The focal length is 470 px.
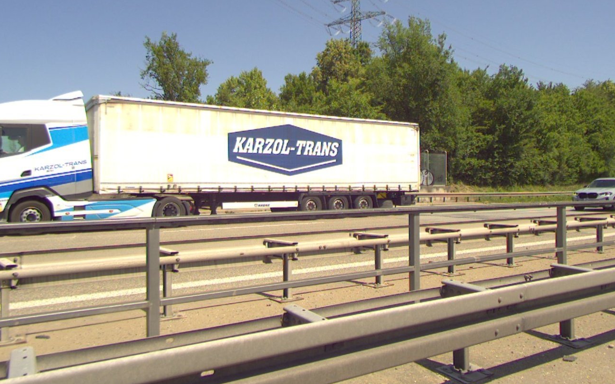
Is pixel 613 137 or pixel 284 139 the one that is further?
pixel 613 137

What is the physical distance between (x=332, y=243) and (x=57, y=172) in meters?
10.4

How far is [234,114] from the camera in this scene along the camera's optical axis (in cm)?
1612

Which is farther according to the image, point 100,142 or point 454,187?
point 454,187

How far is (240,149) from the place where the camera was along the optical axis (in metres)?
16.2

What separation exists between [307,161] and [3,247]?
1082 cm

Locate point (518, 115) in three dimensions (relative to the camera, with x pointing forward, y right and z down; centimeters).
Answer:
(4323, 1889, -668)

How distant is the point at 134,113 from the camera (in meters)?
14.1

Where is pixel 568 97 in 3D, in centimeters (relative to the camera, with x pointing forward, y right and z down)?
(5856, 3140, -1104)

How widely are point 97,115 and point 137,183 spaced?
2.31m

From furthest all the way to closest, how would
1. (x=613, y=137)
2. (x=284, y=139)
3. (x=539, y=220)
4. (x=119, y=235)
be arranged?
(x=613, y=137) → (x=284, y=139) → (x=119, y=235) → (x=539, y=220)

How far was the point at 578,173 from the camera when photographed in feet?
191

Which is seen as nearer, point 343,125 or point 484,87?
point 343,125

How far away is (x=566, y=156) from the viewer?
2077 inches

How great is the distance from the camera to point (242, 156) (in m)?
16.3

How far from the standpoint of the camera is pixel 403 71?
3714 cm

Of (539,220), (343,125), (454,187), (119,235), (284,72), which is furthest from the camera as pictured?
(284,72)

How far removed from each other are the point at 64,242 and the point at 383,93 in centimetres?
3306

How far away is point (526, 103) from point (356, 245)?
4354 centimetres

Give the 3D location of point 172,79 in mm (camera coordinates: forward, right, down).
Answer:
(50767, -15039, -12048)

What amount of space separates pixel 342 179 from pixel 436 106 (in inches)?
869

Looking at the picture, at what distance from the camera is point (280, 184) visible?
17173 mm

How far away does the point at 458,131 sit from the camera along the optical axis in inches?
1561
